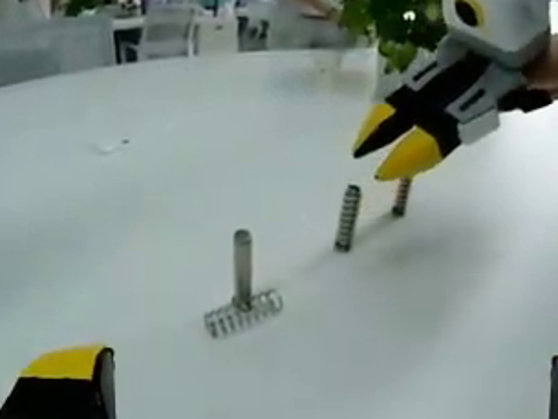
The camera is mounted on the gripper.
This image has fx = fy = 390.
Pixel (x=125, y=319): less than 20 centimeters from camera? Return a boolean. false
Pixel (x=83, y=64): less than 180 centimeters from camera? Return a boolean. true
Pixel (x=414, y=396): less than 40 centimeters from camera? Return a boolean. true
